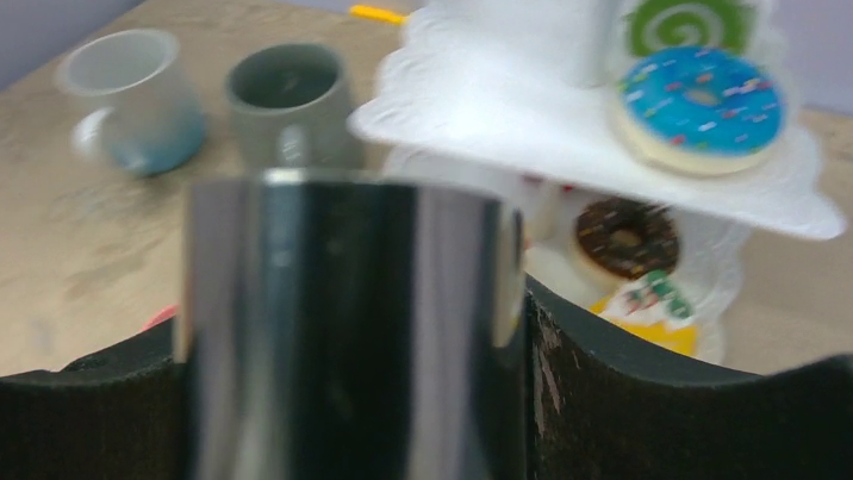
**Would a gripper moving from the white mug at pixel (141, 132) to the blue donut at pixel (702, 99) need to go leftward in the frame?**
No

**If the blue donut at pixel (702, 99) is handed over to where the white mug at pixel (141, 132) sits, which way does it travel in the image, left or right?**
Left

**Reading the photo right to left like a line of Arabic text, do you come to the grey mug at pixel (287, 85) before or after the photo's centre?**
After

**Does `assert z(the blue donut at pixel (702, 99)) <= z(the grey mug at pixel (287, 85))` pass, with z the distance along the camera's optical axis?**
Yes

